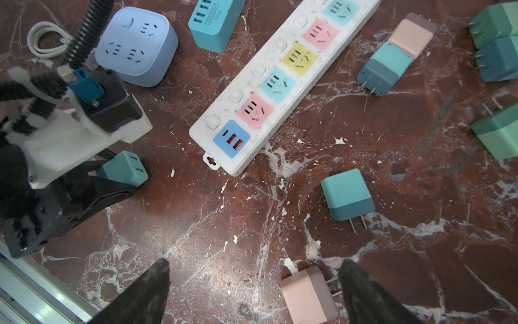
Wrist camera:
<question>If the gripper had to move its fingertip point to the pink plug, what x, y, z displacement in m along the camera axes (x right, y down, z forward) would that be?</question>
<answer>(0.057, 0.074, 0.091)</answer>
<question>If the gripper's fingertips are the origin and the axes are the camera's (x right, y down, z forward), what are the white power strip's coordinates in m?</question>
<answer>(0.039, -0.131, 0.129)</answer>
